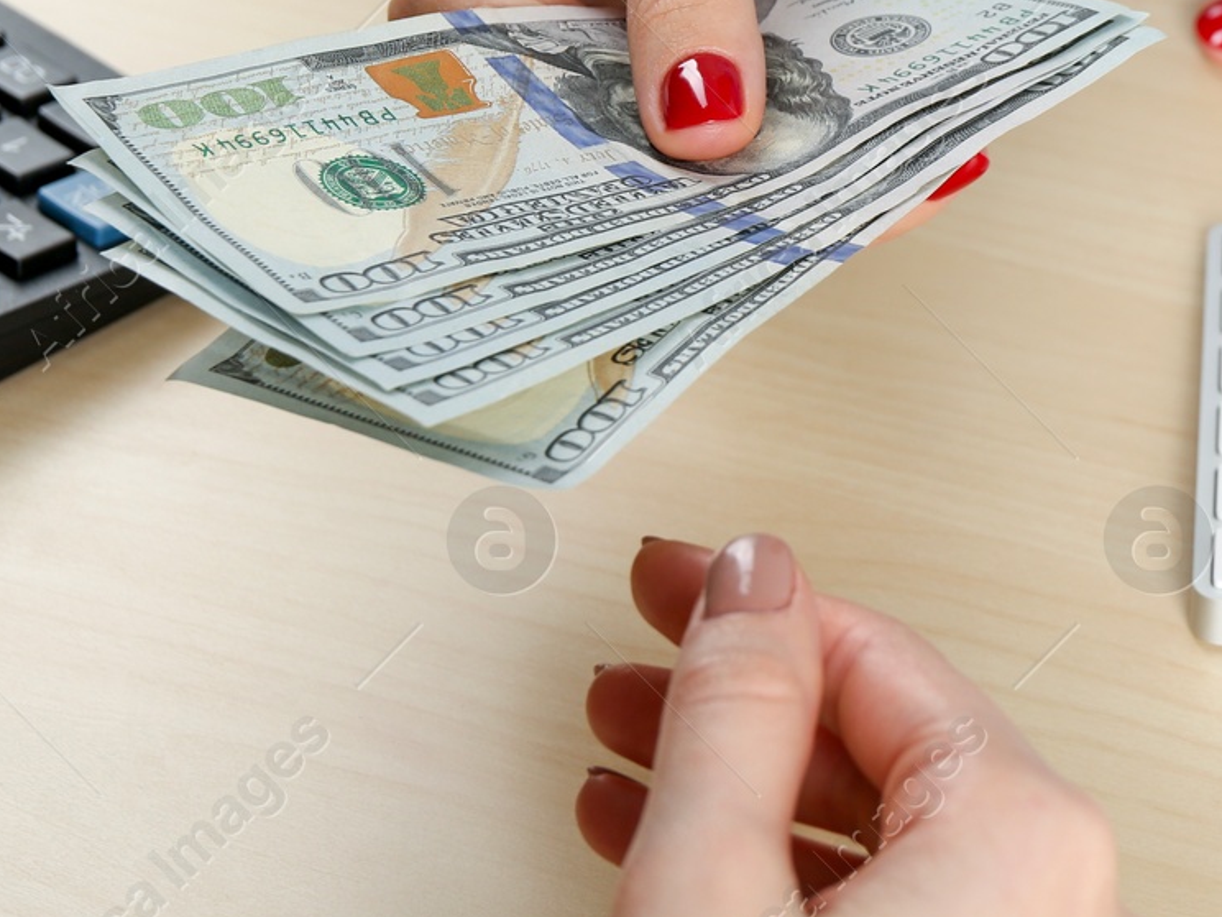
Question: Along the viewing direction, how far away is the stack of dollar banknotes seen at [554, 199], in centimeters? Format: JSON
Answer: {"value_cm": 37.8}

